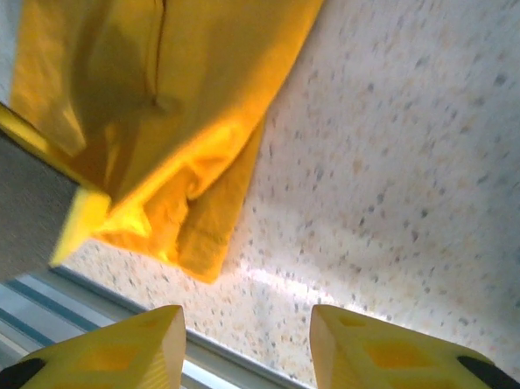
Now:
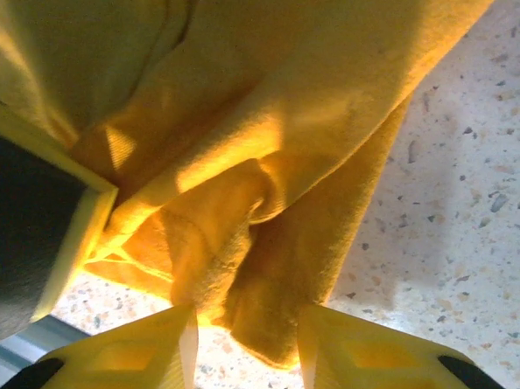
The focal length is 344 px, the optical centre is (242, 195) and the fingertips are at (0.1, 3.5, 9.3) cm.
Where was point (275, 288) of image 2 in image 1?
[199, 234]
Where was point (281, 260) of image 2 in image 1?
[203, 218]
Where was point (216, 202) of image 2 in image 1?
[169, 189]
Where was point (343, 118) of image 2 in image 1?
[229, 137]
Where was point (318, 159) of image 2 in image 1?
[219, 160]
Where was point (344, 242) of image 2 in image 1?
[234, 204]
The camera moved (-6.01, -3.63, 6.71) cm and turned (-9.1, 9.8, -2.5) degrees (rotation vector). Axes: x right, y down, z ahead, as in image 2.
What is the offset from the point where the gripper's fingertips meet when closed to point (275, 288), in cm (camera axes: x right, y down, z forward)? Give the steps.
In image 1: (199, 234)
Lens distortion: small
With the camera's turn undone = (199, 234) rotated by (9.1, -9.8, 2.5) degrees = (137, 176)
Parallax in x = 137 - 275 = -138 px
Pixels from centre = 137 - 242 = -105 px
Depth = (focal length * move right - pixels from centre * move ahead) / parallax = (344 * (-6.01) - (-105) * 6.71) / (-138) = (-2067.44 - (-704.55)) / (-138) = -1362.89 / (-138) = 9.9 cm
Right of the camera = (x - centre x) * depth / focal length = (275 - 242) * 9.9 / 344 = 0.9 cm
Down from the camera = (y - centre y) * depth / focal length = (288 - 195) * 9.9 / 344 = 2.7 cm
From the fingertips = (right, down, depth) - fingertips = (0.9, 2.7, 9.9) - (0.1, 3.5, 9.3) = (0.8, -0.8, 0.6) cm
Would the fingertips close on that exact spot? maybe
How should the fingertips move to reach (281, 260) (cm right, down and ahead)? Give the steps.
In image 1: (203, 218)
Lens distortion: small
With the camera's turn undone = (203, 218) rotated by (9.1, -9.8, 2.5) degrees = (142, 160)
Parallax in x = 142 - 281 = -139 px
Pixels from centre = 142 - 242 = -100 px
Depth = (focal length * move right - pixels from centre * move ahead) / parallax = (344 * (-6.01) - (-100) * 6.71) / (-139) = (-2067.44 - (-671)) / (-139) = -1396.44 / (-139) = 10.0 cm
Right of the camera = (x - centre x) * depth / focal length = (281 - 242) * 10.0 / 344 = 1.1 cm
Down from the camera = (y - centre y) * depth / focal length = (260 - 195) * 10.0 / 344 = 1.9 cm
From the fingertips = (right, down, depth) - fingertips = (1.1, 1.9, 10.0) - (0.1, 3.5, 9.3) = (1.0, -1.6, 0.7) cm
Would the fingertips close on that exact spot? maybe
